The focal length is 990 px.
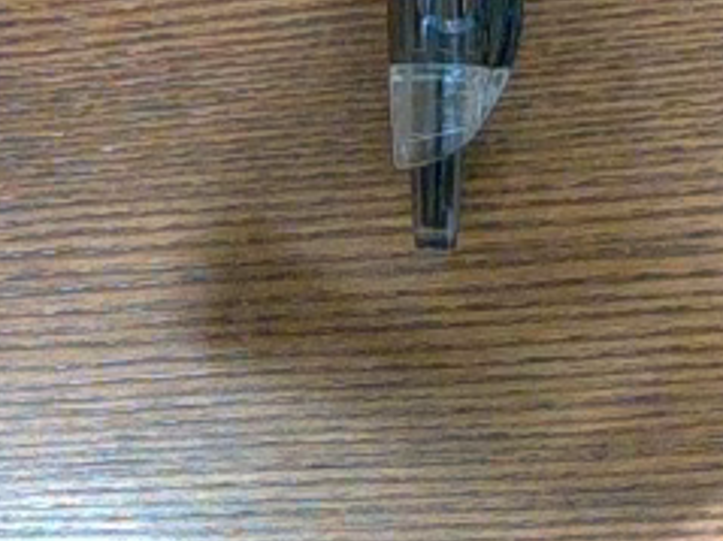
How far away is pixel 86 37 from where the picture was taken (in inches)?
4.80

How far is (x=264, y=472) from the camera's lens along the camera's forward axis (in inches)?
4.91

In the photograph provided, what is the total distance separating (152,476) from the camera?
0.128m

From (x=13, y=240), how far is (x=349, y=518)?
0.054 m

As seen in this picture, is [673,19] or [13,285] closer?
[673,19]

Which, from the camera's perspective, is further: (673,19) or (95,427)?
(95,427)

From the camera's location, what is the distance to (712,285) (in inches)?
4.35

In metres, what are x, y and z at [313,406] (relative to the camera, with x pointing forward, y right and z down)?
(0.122, -0.006, 0.016)

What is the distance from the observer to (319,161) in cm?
11.8

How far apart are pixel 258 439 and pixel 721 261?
6.0 centimetres

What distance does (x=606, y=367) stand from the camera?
0.374 ft

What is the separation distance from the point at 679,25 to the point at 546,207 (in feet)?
0.084

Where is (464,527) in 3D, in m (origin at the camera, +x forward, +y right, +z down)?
(0.120, 0.013, 0.031)

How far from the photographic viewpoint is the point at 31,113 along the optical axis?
0.125 meters

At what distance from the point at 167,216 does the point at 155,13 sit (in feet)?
0.081

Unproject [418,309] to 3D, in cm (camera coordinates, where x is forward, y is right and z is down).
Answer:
(11.8, 0.7, 0.5)

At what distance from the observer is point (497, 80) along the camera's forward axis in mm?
106

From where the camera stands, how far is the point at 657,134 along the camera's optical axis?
0.359 ft

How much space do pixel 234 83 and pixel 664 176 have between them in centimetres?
5.2
